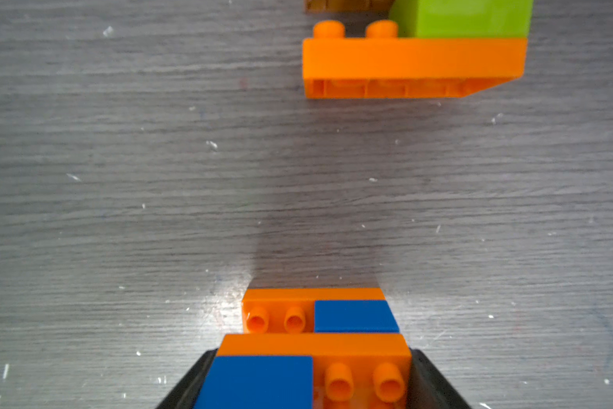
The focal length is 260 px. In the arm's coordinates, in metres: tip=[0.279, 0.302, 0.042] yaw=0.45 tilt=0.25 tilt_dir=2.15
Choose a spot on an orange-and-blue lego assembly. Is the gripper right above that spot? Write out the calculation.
Orange-and-blue lego assembly: at (322, 378)
Where the gripper would land: (321, 362)
Error right in the image ≈ 0.000 m
Error up in the image ≈ 0.002 m
Image right, in the arm's axes = (cos(yaw), sin(yaw)) = (cos(0.45), sin(0.45)) = (0.900, 0.435)
Image up, in the arm's axes = (-sin(yaw), cos(yaw)) = (-0.435, 0.900)
Move = error right · image right + error up · image up = 0.000 · (0.900, 0.435) + 0.002 · (-0.435, 0.900) = (-0.001, 0.002) m
New position = tip + move = (0.279, 0.302) + (-0.001, 0.002) = (0.278, 0.304) m
Distance to move = √((-0.001)² + 0.002²) = 0.002 m
Lined up (within 0.02 m)? 0.002 < 0.02, so yes
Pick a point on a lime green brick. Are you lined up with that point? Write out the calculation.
Lime green brick: at (442, 6)
Where the gripper would land: (321, 362)
Error right in the image ≈ 0.032 m
Error up in the image ≈ 0.105 m
Image right, in the arm's axes = (cos(yaw), sin(yaw)) = (cos(0.45), sin(0.45)) = (0.900, 0.435)
Image up, in the arm's axes = (-sin(yaw), cos(yaw)) = (-0.435, 0.900)
Move = error right · image right + error up · image up = 0.032 · (0.900, 0.435) + 0.105 · (-0.435, 0.900) = (-0.017, 0.108) m
New position = tip + move = (0.279, 0.302) + (-0.017, 0.108) = (0.262, 0.410) m
Distance to move = √((-0.017)² + 0.108²) = 0.109 m
Lined up (within 0.02 m)? 0.109 ≥ 0.02, so no
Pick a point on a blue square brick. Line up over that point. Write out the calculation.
Blue square brick: at (251, 386)
Where the gripper would land: (321, 362)
Error right in the image ≈ -0.019 m
Error up in the image ≈ 0.008 m (measured parallel to the ground, though from here the point appears below the landing spot)
Image right, in the arm's axes = (cos(yaw), sin(yaw)) = (cos(0.45), sin(0.45)) = (0.900, 0.435)
Image up, in the arm's axes = (-sin(yaw), cos(yaw)) = (-0.435, 0.900)
Move = error right · image right + error up · image up = -0.019 · (0.900, 0.435) + 0.008 · (-0.435, 0.900) = (-0.021, -0.001) m
New position = tip + move = (0.279, 0.302) + (-0.021, -0.001) = (0.258, 0.301) m
Distance to move = √((-0.021)² + (-0.001)²) = 0.021 m
Lined up to begin with (within 0.02 m)? 0.021 ≥ 0.02, so no
